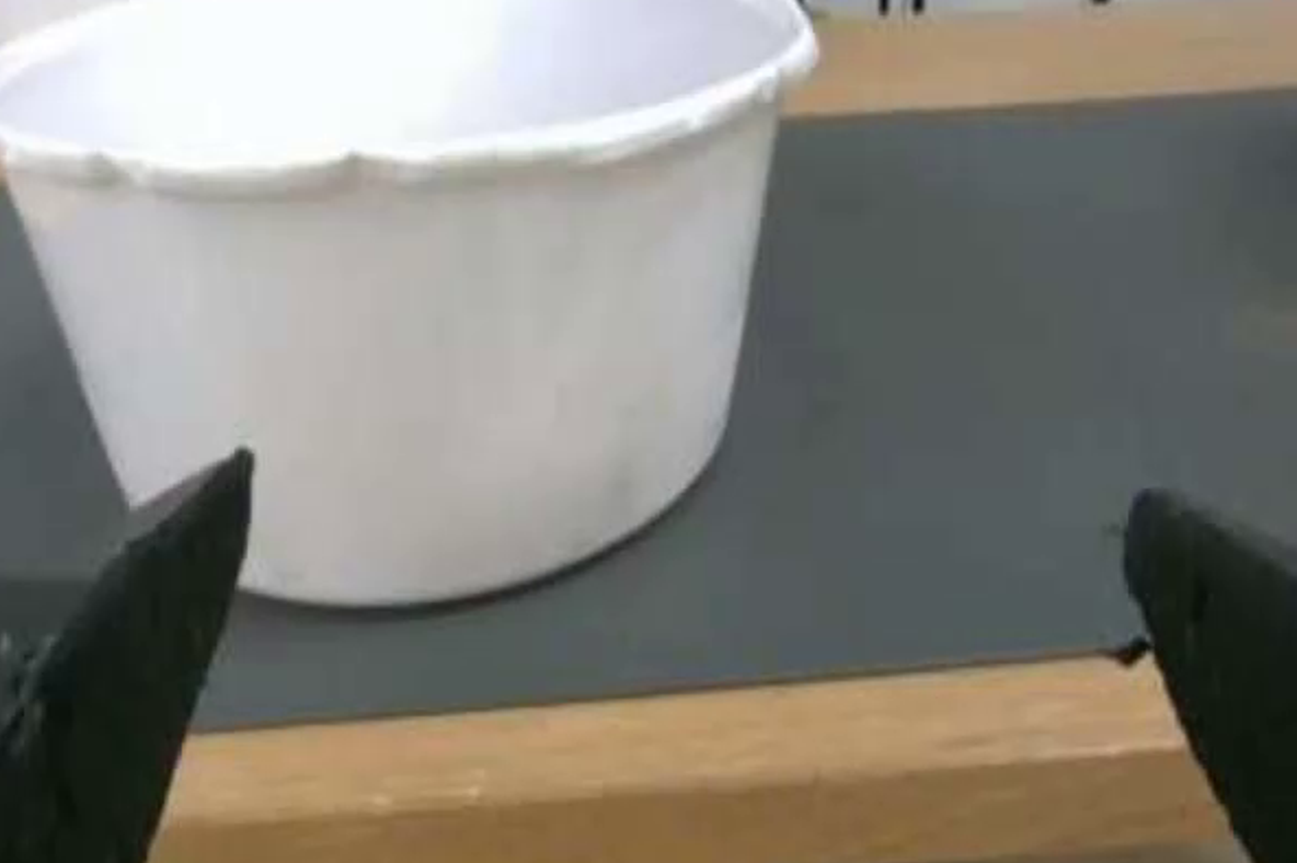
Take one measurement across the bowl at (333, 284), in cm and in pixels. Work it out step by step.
Real size ~ 17.3 cm
Edge pixels: (51, 301), (753, 259)
Apparent size = sqrt((753 - 51)**2 + (301 - 259)**2) = 703 px
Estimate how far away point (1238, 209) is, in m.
0.453
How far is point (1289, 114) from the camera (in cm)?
56.0
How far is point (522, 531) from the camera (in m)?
0.261
